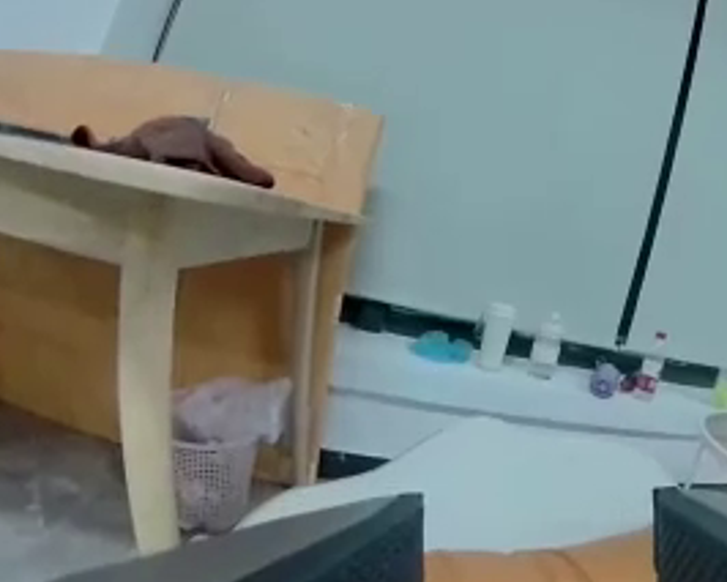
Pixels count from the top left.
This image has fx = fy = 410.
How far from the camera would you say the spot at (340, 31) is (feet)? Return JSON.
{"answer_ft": 4.0}

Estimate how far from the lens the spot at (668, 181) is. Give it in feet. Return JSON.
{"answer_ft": 3.7}

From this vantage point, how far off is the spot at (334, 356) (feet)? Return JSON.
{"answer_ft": 3.7}

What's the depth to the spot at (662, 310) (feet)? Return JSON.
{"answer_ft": 3.9}

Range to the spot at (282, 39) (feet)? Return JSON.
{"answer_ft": 4.1}

